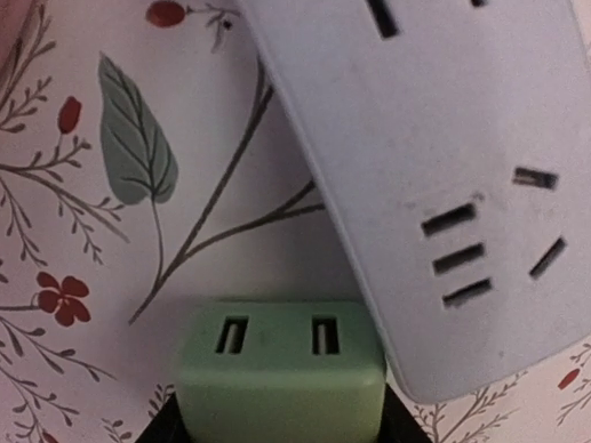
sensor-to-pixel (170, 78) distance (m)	0.070
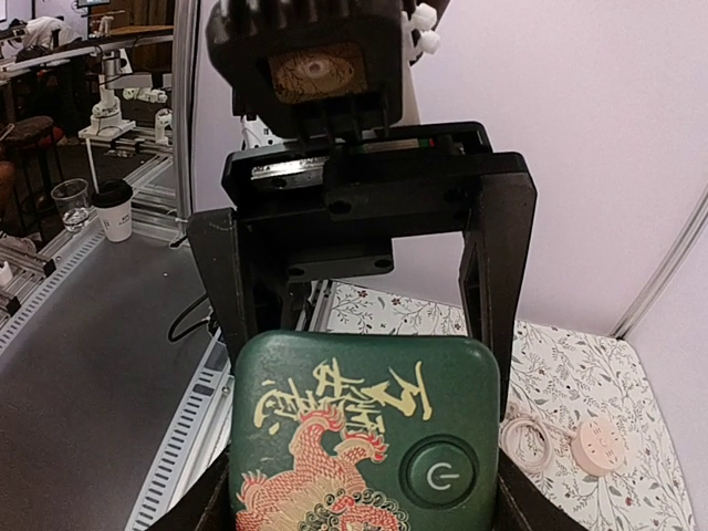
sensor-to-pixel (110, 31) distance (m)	2.624
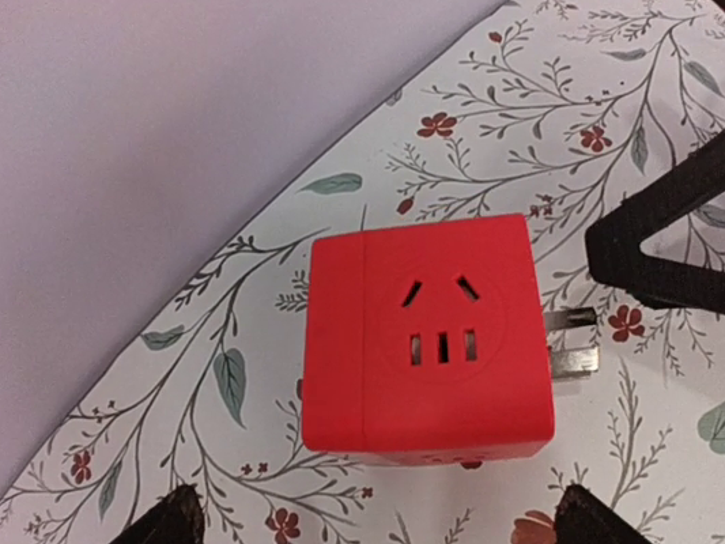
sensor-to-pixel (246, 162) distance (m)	0.204
